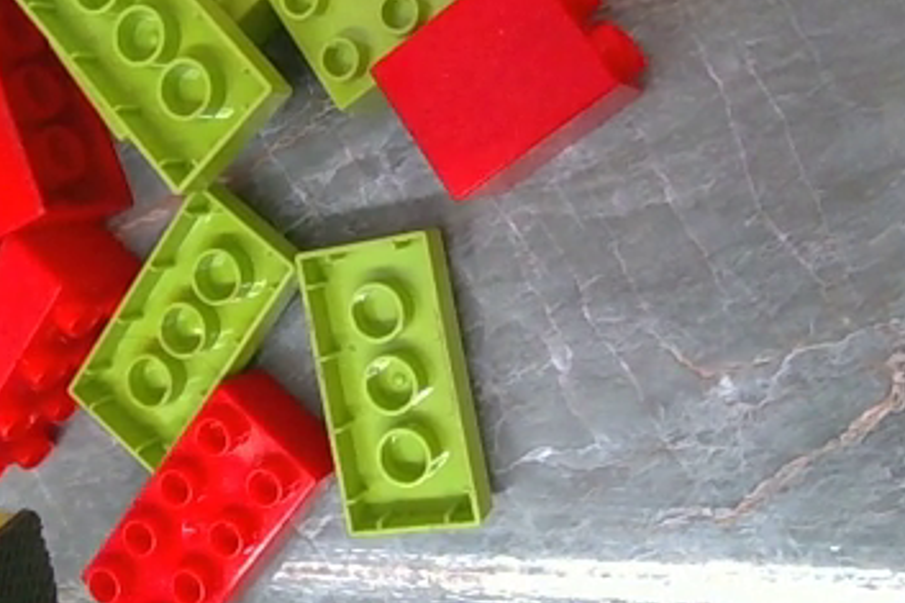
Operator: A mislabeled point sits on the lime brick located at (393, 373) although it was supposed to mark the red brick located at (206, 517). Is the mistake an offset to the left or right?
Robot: right
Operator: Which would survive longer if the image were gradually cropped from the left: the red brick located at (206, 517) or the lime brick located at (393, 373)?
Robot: the lime brick
